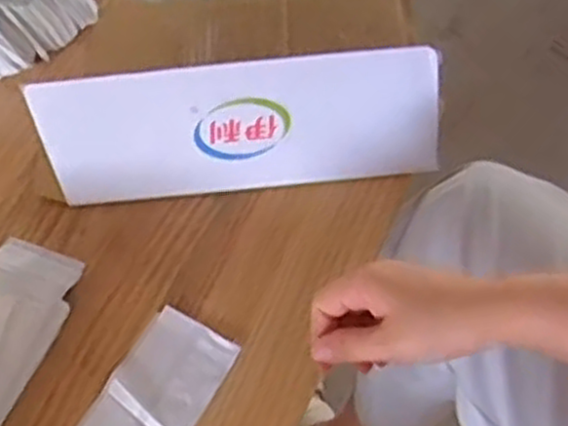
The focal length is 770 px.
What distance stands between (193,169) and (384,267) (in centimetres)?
24.3

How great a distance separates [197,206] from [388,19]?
11.09 inches

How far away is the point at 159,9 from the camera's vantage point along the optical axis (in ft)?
2.672

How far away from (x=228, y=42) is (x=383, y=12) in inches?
6.59

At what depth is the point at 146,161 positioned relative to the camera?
2.202 feet

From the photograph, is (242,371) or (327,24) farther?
(327,24)

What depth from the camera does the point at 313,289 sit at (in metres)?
0.630

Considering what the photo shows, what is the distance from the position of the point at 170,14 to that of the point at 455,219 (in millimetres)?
383

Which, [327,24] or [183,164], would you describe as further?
[327,24]

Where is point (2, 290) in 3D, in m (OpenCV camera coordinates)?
(-0.225, 0.060, 0.650)

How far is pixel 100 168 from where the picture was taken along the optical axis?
673 mm

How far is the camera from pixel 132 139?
655mm

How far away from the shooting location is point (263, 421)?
612mm

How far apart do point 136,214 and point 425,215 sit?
0.253 meters

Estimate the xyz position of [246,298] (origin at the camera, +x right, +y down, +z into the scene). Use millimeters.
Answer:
(-29, 68, 642)

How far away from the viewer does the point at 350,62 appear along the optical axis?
0.599 metres

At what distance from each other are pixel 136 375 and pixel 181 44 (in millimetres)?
327

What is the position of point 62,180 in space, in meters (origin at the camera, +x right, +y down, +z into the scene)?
(-0.189, -0.030, 0.684)

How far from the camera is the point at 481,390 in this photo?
603mm

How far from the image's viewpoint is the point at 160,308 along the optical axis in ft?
2.160
